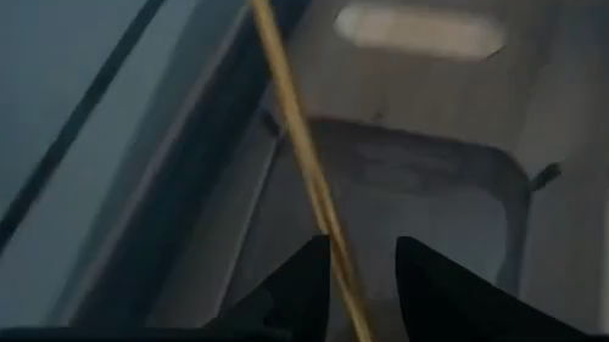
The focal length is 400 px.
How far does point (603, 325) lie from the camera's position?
14.1cm

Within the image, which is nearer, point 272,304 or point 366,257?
point 272,304

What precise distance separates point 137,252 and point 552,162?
7.45 inches

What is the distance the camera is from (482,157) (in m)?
0.18

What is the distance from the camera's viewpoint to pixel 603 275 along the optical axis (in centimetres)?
14.7

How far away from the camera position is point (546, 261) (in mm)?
154

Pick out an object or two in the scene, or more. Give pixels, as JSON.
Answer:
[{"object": "golden fork", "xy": [301, 150]}]

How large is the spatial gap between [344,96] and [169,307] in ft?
0.43

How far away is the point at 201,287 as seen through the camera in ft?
0.58

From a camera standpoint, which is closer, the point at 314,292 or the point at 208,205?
the point at 314,292

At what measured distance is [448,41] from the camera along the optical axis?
0.20 metres

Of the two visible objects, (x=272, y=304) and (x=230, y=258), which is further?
(x=230, y=258)

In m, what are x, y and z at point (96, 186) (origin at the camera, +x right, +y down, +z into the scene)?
(-0.107, 0.008, 0.211)

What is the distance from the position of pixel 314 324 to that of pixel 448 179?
0.12 m

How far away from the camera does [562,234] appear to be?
6.16 inches

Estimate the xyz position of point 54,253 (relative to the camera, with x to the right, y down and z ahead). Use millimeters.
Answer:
(-124, 41, 202)

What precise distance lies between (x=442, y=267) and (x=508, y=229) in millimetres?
100

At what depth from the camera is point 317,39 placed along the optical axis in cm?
22.0
